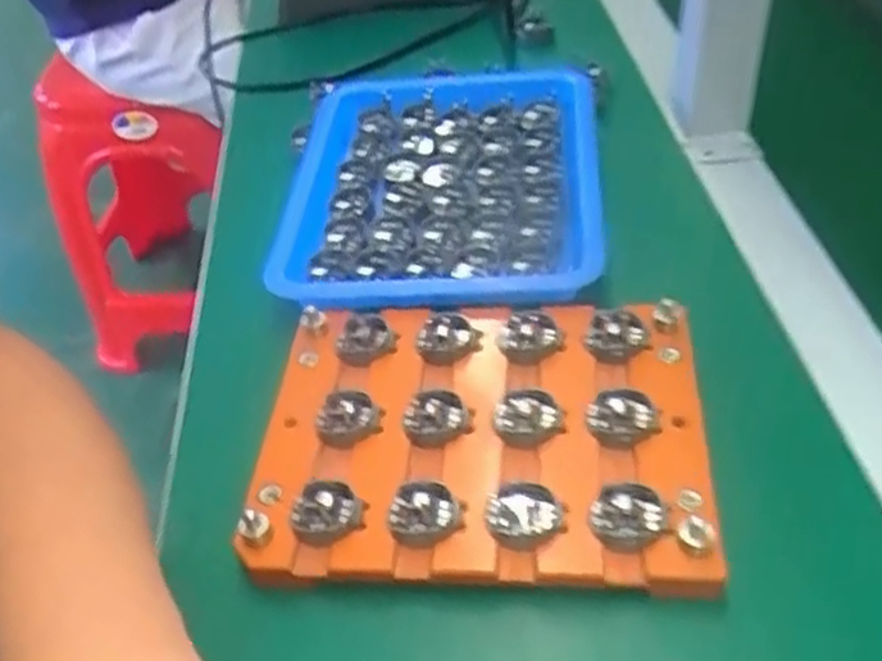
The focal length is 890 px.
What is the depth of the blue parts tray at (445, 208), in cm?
52.6
